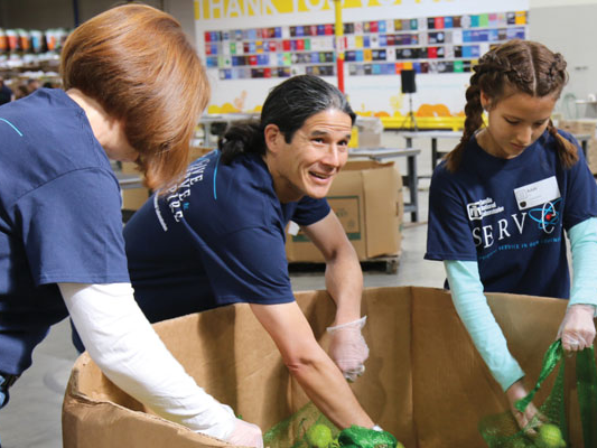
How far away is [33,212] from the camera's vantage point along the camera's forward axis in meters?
0.90

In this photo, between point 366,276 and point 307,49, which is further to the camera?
point 307,49

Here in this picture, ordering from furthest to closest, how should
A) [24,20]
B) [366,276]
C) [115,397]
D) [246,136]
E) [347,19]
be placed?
[24,20] > [347,19] > [366,276] > [246,136] > [115,397]

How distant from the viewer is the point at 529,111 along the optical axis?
1.48m

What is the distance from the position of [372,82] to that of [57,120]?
11.9 meters

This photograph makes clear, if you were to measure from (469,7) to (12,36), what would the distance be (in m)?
6.72

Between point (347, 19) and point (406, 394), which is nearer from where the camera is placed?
point (406, 394)

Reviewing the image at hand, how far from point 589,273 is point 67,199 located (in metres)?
1.11

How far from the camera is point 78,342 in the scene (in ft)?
5.67

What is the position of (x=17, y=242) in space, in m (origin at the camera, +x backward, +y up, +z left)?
(-0.95, -0.02, 0.36)

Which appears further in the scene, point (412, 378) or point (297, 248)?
point (297, 248)

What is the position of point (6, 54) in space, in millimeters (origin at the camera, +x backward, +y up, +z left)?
(-10511, 2393, 4123)

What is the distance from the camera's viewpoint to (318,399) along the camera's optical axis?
1.43 m

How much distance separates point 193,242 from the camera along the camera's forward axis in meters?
1.52

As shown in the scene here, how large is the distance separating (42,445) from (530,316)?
5.98 ft

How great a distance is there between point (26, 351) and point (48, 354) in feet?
8.91

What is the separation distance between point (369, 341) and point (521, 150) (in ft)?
1.92

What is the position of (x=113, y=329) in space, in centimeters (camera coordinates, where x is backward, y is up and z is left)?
(-92, -13, 23)

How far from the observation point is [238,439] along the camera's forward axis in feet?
3.57

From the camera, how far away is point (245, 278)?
1.42 meters

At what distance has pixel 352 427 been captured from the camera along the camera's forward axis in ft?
4.40

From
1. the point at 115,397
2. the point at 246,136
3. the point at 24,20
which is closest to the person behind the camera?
the point at 115,397

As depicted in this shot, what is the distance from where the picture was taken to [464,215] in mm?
1595
